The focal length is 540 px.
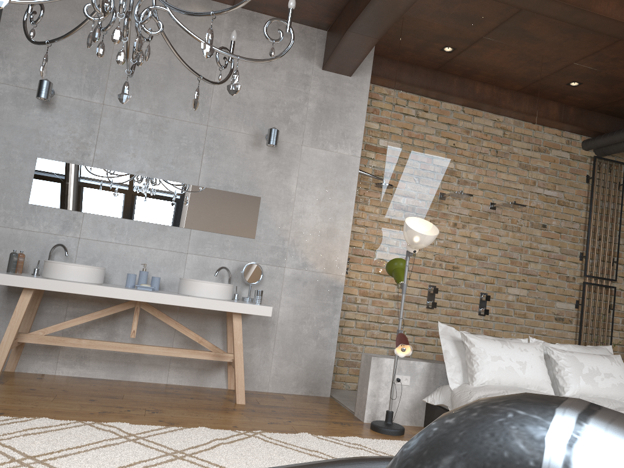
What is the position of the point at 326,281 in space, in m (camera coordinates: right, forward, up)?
(0.13, 4.94, -0.44)

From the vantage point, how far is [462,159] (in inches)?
185

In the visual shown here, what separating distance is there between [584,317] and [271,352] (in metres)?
2.87

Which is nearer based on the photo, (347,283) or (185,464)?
(185,464)

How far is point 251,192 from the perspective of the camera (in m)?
4.80

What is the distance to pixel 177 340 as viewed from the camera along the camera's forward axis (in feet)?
15.0

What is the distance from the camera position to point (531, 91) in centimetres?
492

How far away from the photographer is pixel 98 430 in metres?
3.01

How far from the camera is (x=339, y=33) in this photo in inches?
183

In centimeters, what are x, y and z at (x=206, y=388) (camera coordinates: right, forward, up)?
(-89, 455, -130)

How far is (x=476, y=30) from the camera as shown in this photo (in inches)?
186

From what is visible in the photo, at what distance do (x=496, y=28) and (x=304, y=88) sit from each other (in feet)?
5.72

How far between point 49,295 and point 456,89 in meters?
3.81

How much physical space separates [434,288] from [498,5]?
91.8 inches

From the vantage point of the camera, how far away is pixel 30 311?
4.20 meters

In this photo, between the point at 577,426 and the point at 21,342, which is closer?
the point at 577,426

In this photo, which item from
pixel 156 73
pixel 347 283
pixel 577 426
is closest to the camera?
pixel 577 426

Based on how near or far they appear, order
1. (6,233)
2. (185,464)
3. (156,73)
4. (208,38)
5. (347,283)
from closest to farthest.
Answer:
(208,38) < (185,464) < (6,233) < (156,73) < (347,283)

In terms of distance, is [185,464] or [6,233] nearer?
[185,464]

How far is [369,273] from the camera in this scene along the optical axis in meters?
5.51

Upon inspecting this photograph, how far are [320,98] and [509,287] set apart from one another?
7.91 feet

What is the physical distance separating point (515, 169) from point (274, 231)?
2.22 metres

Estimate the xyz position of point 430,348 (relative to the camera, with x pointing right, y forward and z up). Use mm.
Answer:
(986, 4495, -950)
